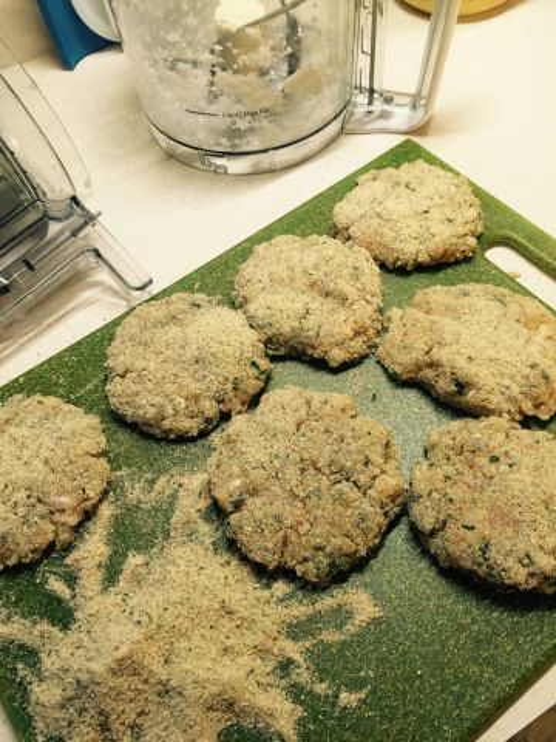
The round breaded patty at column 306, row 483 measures 8.3 centimetres across.
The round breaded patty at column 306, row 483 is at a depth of 48.5 centimetres.
